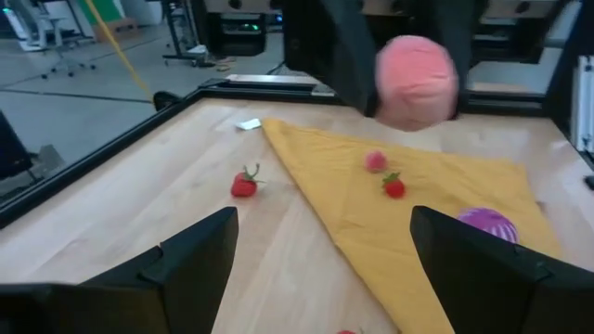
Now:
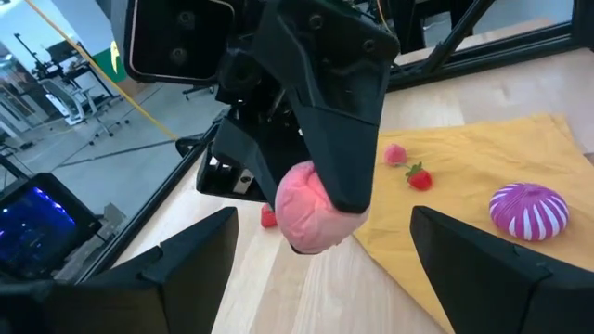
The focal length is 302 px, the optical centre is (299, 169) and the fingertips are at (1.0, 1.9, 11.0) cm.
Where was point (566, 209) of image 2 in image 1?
[517, 237]
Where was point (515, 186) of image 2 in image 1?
[481, 209]
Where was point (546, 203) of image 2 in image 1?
[503, 228]
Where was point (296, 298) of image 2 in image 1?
[254, 268]
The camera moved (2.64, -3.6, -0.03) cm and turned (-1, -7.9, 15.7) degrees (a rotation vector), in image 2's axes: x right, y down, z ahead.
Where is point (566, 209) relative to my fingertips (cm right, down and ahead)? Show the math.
In image 1: (517, 237)
Lens distortion: small
Without the rotation = (517, 237) rotated by (1, 7.9, -15.7) degrees = (598, 165)
Shift in y = 165 - 209 = -44 px
Pixels from centre = 165 - 169 = -4 px
Depth = (focal length * move down - pixels from centre * move ahead) / shift = (302 * (-3.6) - (-4) * (-0.03)) / (-44) = (-1087.2 - 0.12) / (-44) = -1087.32 / (-44) = 24.7 cm
Right of the camera ~ 22.2 cm
Down from the camera ~ 3.3 cm
Offset = (right, down, depth) - fingertips = (22.2, 3.3, 24.7) - (1.0, 1.9, 11.0) = (21.2, 1.4, 13.7) cm
Would the fingertips close on that exact spot? no
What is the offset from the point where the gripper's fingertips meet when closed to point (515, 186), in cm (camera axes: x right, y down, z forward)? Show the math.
In image 1: (481, 209)
Lens distortion: small
Without the rotation = (481, 209) rotated by (1, 7.9, -15.7) degrees = (547, 146)
Shift in y = 146 - 186 = -40 px
Pixels from centre = 146 - 169 = -23 px
Depth = (focal length * move down - pixels from centre * move ahead) / shift = (302 * (-3.6) - (-23) * (-0.03)) / (-40) = (-1087.2 - 0.69) / (-40) = -1087.89 / (-40) = 27.2 cm
Right of the camera ~ 19.8 cm
Down from the camera ~ 1.5 cm
Offset = (right, down, depth) - fingertips = (19.8, 1.5, 27.2) - (1.0, 1.9, 11.0) = (18.8, -0.4, 16.2) cm
Would the fingertips close on that exact spot? no
